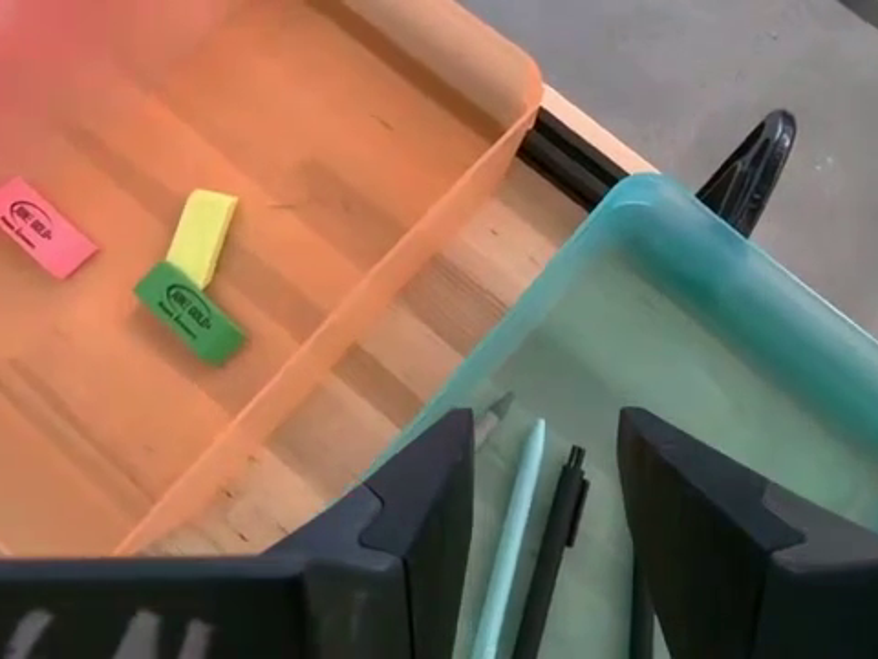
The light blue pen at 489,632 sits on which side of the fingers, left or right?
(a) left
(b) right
(a)

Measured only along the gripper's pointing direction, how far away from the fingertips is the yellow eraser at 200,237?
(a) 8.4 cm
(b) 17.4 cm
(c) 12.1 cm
(b)

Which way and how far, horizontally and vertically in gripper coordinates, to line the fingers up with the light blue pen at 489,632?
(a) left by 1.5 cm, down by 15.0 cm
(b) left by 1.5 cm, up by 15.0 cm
(a)

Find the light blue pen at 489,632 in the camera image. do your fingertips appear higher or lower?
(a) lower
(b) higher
(b)

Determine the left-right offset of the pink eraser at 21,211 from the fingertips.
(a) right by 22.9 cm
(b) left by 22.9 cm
(b)

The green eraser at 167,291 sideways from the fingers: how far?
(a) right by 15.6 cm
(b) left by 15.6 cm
(b)

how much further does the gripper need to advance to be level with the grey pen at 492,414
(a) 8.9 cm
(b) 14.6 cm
(b)

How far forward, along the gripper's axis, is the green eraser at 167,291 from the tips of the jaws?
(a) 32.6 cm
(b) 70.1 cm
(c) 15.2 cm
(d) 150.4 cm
(c)

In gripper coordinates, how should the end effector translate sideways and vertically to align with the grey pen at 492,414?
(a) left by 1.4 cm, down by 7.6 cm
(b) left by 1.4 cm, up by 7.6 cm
(a)

